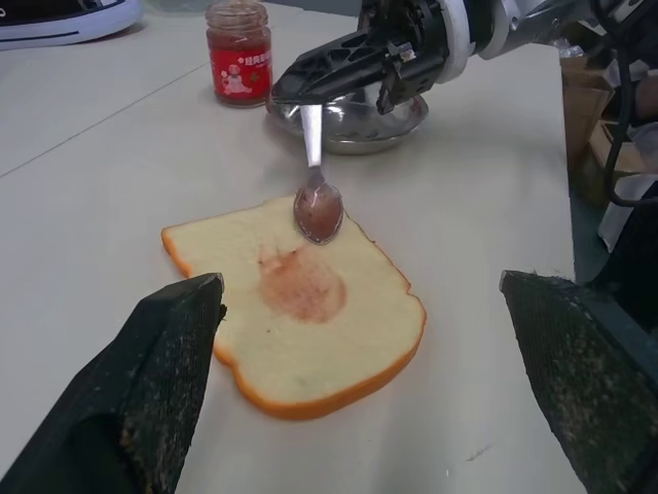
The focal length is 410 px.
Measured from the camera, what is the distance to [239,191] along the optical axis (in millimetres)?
286

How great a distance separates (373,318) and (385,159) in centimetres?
17.0

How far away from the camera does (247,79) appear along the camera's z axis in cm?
36.6

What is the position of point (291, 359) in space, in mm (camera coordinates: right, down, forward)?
(-16, 47, 176)

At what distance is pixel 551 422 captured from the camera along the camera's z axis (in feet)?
0.265

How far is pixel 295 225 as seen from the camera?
0.243m

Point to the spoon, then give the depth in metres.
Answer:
(316, 202), 0.227 metres

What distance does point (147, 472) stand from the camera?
0.060m

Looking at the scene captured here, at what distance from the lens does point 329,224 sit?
231 millimetres

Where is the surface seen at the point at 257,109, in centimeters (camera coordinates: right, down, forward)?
(-6.8, -13.4, 38.4)

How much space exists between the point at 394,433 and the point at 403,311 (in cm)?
5.6

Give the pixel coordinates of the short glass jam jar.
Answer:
(239, 53)

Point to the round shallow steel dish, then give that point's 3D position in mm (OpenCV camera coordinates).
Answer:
[356,115], at (24, -119, 356)

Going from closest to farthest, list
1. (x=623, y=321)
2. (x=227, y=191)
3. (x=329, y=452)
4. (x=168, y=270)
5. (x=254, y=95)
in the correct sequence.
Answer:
(x=623, y=321) → (x=329, y=452) → (x=168, y=270) → (x=227, y=191) → (x=254, y=95)

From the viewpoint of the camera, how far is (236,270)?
21.5 centimetres

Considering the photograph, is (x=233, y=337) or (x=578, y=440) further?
(x=233, y=337)

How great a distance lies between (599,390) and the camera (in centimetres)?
6.7

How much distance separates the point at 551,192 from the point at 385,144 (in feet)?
0.428

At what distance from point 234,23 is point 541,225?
0.290 meters

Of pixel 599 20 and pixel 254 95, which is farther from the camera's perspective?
pixel 254 95
